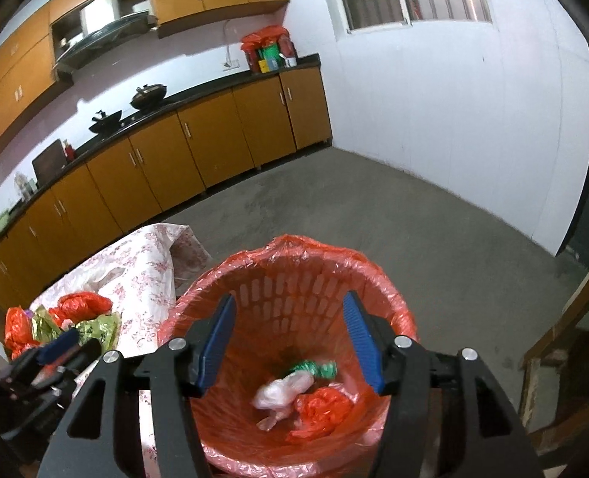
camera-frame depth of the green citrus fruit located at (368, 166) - Green citrus fruit not found
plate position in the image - Not in frame
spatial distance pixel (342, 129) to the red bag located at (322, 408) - 1.92 m
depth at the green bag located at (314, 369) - 0.40 m
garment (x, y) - Garment not found
